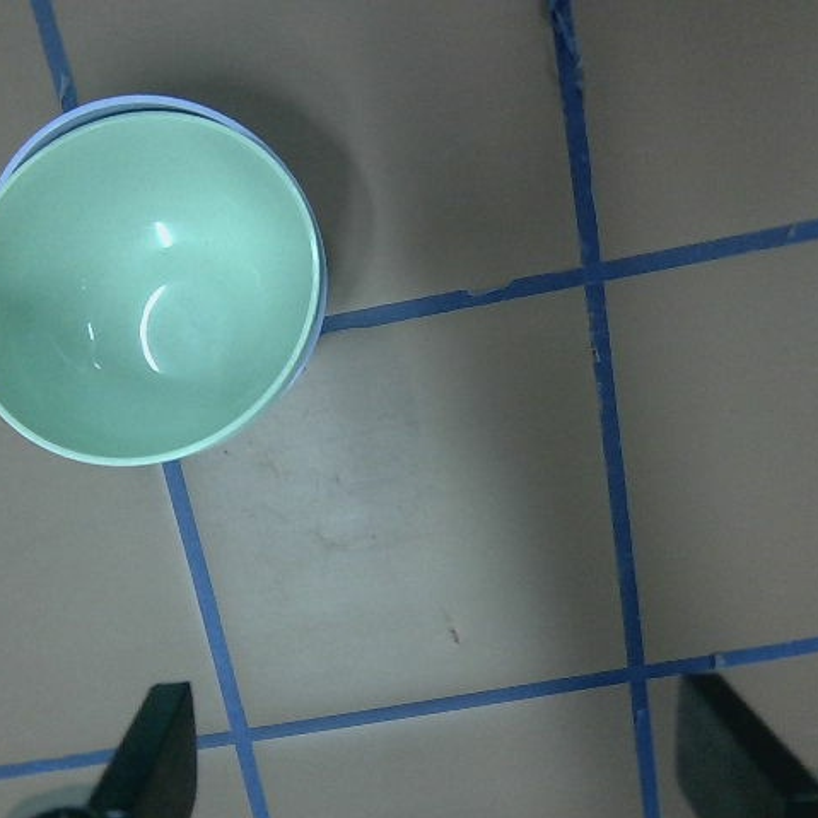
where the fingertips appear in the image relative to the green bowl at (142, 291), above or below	Below.
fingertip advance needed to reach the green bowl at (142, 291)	25.2 cm.
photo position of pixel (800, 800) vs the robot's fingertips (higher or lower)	Lower.
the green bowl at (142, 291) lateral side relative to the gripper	Left.
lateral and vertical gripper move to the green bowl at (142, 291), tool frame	Left 12.9 cm; up 9.1 cm.
